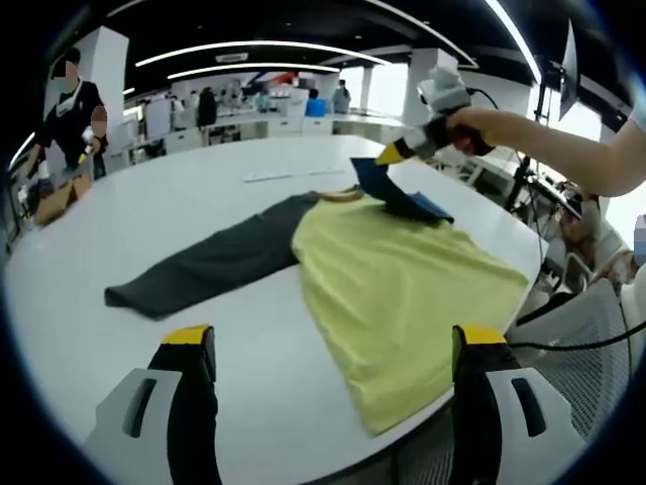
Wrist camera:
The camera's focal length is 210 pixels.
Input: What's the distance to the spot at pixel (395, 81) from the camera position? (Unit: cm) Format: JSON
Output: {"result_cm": 418.9}
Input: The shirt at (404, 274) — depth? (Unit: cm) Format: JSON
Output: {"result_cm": 28.3}
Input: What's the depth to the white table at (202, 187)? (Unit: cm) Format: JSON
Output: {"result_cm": 47.1}
